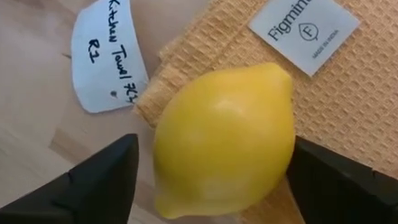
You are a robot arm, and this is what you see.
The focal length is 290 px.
Q1. Measure the width of the lemon located at (x=224, y=138) from the image. Tell me briefly.
A1. My estimate is 1.7 inches.

Q2. What's the camera's distance to the lemon located at (x=224, y=138)? Tell me briefly.
A2. About 3.3 inches from the camera.

Q3. In the actual world, the lemon located at (x=224, y=138) is how far from the paper tag located at (x=106, y=52)? Tell me briefly.
A3. They're about 2.7 inches apart.

